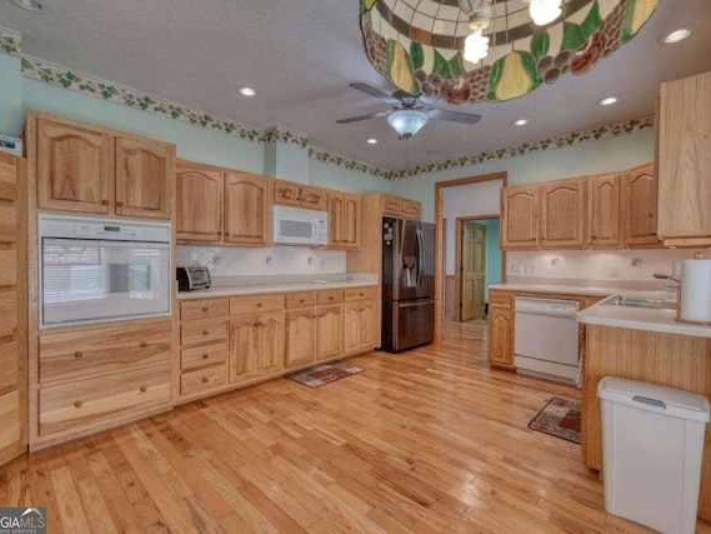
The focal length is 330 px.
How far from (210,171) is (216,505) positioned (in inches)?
100

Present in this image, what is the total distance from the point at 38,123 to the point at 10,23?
702 mm

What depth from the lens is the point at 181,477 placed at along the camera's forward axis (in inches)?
71.7

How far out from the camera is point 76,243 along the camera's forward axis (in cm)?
219

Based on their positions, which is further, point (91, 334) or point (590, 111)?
point (590, 111)

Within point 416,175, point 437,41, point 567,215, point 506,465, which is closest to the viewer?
point 437,41

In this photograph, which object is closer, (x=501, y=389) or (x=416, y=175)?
(x=501, y=389)

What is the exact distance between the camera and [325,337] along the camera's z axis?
3687 millimetres

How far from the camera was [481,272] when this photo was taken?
702 cm

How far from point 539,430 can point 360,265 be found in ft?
9.18

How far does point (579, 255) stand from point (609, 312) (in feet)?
7.09

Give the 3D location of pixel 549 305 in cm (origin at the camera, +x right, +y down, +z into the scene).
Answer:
(192, 38, 320)

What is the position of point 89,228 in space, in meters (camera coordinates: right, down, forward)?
(-1.74, -0.26, 2.23)

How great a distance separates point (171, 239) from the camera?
2594mm

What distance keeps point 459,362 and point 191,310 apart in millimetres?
2879

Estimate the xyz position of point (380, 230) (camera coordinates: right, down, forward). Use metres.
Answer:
(0.33, -0.47, 4.28)

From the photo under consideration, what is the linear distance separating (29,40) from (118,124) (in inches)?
26.9

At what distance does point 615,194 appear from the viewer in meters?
3.15

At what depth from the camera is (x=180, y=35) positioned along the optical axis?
7.29 feet

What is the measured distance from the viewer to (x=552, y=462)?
1912 mm

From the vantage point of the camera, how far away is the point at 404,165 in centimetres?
520

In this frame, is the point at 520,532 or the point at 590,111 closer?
the point at 520,532

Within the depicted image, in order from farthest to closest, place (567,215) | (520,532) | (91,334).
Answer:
(567,215)
(91,334)
(520,532)
